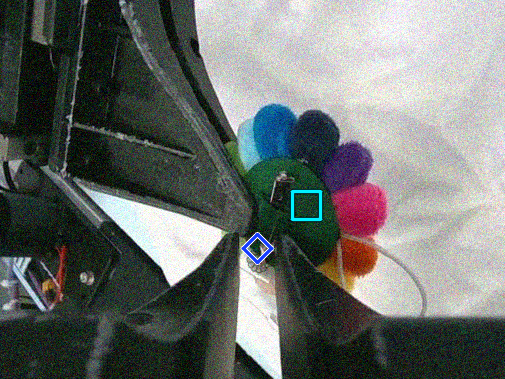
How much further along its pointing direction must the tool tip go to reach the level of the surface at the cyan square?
0.006 meters

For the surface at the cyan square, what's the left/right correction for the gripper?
right by 0.017 meters

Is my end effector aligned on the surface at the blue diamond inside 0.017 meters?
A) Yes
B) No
A)

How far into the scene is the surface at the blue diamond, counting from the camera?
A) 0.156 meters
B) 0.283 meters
A)

